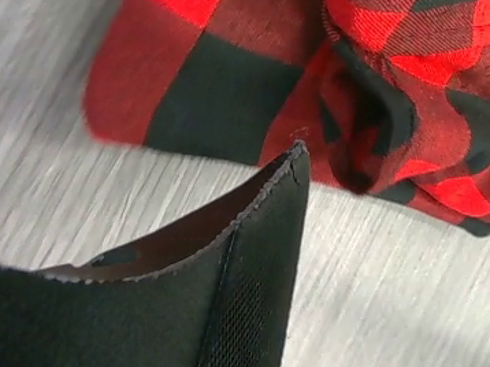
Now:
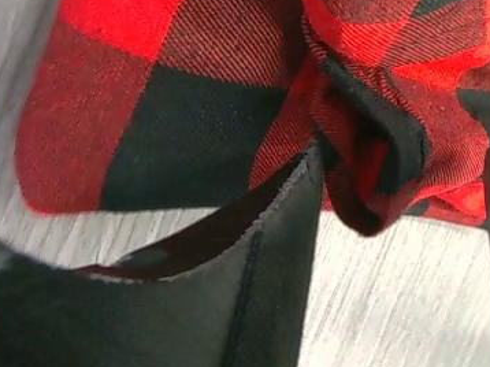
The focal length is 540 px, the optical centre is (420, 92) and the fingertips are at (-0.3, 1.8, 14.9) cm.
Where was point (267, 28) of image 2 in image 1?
[293, 13]
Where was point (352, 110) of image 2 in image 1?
[356, 88]
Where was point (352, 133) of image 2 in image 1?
[353, 112]
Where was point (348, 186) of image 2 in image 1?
[345, 156]
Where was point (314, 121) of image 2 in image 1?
[321, 100]
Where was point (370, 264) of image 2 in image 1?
[357, 248]
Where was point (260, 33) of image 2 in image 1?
[287, 17]
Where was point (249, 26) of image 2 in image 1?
[279, 10]
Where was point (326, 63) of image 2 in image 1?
[338, 45]
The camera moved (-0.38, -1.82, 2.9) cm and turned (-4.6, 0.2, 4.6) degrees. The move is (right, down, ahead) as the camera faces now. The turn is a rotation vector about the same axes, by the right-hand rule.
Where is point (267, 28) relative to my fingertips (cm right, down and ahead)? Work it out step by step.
Same point in image 1: (293, 13)
Lens distortion: small
With the camera's turn undone = (293, 13) rotated by (4.6, -0.2, -4.6) degrees = (281, -21)
Shift in y = -21 - 28 = -49 px
Pixels from centre = -21 - 92 = -113 px
Depth = (focal length * move down - pixels from centre * move ahead) / shift = (540 * (-1.82) - (-113) * 2.9) / (-49) = (-982.8 - (-327.7)) / (-49) = -655.1 / (-49) = 13.4 cm
Right of the camera = (x - centre x) * depth / focal length = (267 - 420) * 13.4 / 540 = -3.8 cm
Down from the camera = (y - centre y) * depth / focal length = (28 - 92) * 13.4 / 540 = -1.6 cm
Offset = (right, down, depth) - fingertips = (-3.8, -1.6, 13.4) - (-0.3, 1.8, 14.9) = (-3.5, -3.4, -1.5) cm
Is that point where the fingertips would close? no
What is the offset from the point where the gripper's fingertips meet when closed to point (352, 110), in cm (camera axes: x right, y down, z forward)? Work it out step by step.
Same point in image 1: (356, 88)
Lens distortion: small
With the camera's turn undone = (356, 88) rotated by (4.6, -0.2, -4.6) degrees = (352, 50)
Shift in y = 50 - 110 = -60 px
Pixels from centre = 50 - 92 = -42 px
Depth = (focal length * move down - pixels from centre * move ahead) / shift = (540 * (-1.82) - (-42) * 2.9) / (-60) = (-982.8 - (-121.8)) / (-60) = -861 / (-60) = 14.3 cm
Right of the camera = (x - centre x) * depth / focal length = (352 - 420) * 14.3 / 540 = -1.8 cm
Down from the camera = (y - centre y) * depth / focal length = (110 - 92) * 14.3 / 540 = 0.5 cm
Offset = (right, down, depth) - fingertips = (-1.8, 0.5, 14.3) - (-0.3, 1.8, 14.9) = (-1.5, -1.3, -0.6) cm
Is that point where the fingertips would close? maybe
